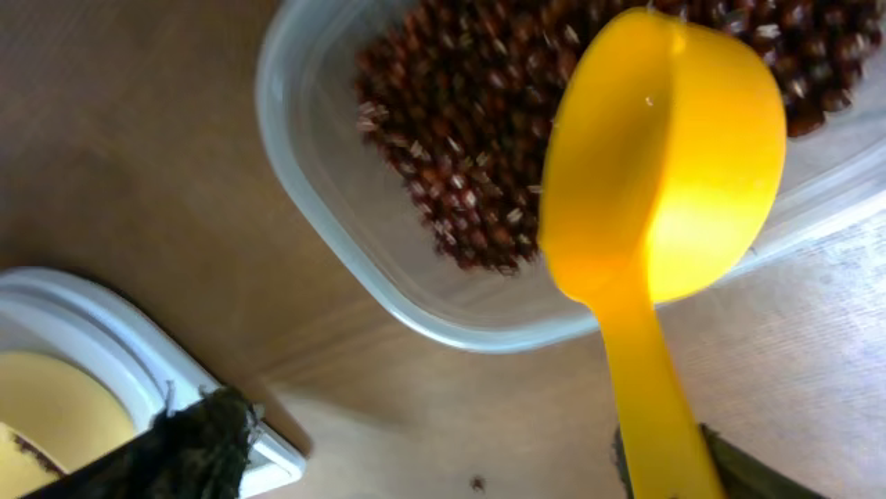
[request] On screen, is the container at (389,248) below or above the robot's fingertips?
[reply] Above.
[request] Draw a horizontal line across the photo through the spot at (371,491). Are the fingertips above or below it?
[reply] Above.
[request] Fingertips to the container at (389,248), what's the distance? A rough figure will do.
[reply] About 12 cm.
